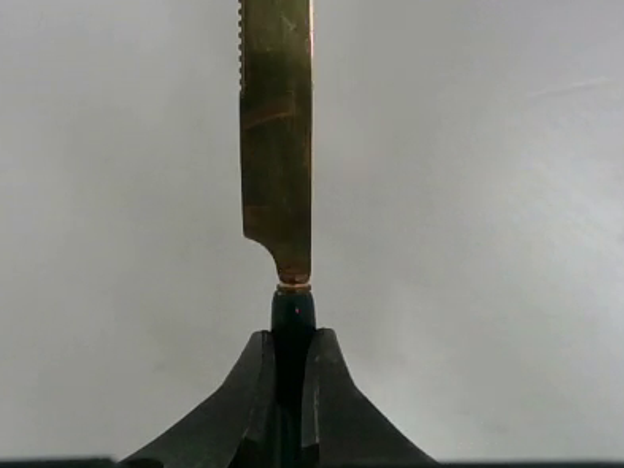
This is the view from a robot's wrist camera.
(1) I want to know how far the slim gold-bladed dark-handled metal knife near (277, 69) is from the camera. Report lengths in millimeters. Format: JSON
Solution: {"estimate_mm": 126}
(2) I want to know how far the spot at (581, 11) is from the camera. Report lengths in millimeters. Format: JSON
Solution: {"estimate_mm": 223}
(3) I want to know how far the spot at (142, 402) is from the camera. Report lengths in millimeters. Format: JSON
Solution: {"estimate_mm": 256}
